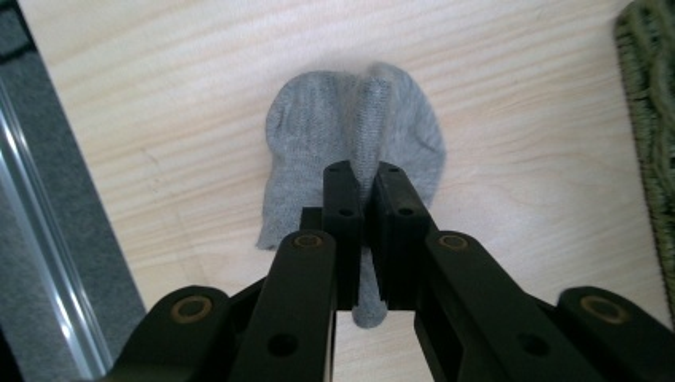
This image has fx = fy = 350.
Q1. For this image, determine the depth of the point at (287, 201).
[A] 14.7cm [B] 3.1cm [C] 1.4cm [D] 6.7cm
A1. [A] 14.7cm

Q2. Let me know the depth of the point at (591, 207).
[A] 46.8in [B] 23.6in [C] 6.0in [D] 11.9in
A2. [C] 6.0in

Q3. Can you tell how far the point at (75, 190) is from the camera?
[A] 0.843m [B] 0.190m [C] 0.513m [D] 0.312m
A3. [A] 0.843m

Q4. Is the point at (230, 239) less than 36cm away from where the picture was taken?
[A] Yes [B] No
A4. [A] Yes

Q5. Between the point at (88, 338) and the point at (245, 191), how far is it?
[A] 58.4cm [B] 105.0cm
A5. [B] 105.0cm

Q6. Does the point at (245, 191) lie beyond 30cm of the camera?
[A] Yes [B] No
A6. [B] No

